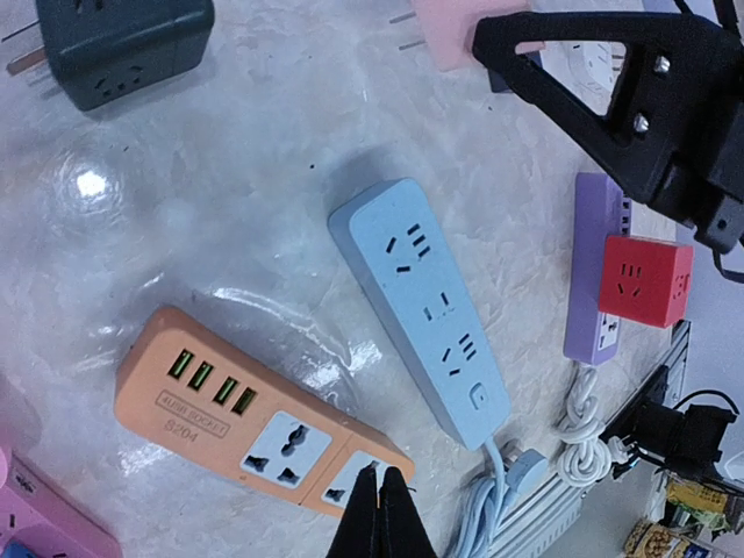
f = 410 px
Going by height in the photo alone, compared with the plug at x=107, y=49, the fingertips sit lower.
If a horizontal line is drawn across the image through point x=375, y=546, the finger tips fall above it.
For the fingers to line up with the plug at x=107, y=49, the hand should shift 0.082 m to the left.
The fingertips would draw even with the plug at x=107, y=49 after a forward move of 0.052 m.
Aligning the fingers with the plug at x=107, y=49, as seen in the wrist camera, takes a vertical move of 0.109 m up.
